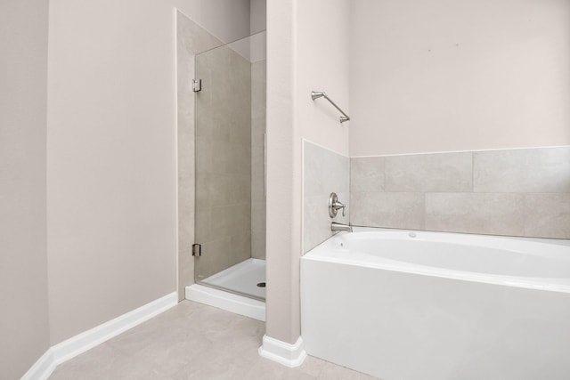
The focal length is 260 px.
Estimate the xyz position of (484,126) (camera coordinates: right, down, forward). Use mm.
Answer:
(1326, -419, 1703)

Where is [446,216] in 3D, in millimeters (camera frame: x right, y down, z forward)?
(1141, 189, 1812)

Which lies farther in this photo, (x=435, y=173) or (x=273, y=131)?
(x=435, y=173)

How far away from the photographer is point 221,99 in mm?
2098

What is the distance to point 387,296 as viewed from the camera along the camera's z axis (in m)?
1.07

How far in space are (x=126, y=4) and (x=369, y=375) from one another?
229 centimetres

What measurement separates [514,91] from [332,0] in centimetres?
131

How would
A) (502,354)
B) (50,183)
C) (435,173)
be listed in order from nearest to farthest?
(502,354) → (50,183) → (435,173)

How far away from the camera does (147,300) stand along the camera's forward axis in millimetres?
1611

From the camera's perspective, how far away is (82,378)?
110cm

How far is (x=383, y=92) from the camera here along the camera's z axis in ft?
6.52

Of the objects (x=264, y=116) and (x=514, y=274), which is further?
(x=264, y=116)

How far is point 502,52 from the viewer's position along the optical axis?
5.40 feet

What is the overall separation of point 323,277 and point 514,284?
2.29 feet

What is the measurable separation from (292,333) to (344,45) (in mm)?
1976

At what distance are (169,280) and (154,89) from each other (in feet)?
4.20

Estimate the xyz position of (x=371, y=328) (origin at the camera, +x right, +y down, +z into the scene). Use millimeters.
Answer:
(373, 597, 1104)

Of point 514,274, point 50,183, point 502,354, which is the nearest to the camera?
point 502,354

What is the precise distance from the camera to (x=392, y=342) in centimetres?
107

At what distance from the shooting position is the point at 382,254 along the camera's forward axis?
174 cm

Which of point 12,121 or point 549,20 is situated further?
point 549,20

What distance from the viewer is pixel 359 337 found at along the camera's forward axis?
1.13 metres

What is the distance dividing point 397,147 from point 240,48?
4.98 feet
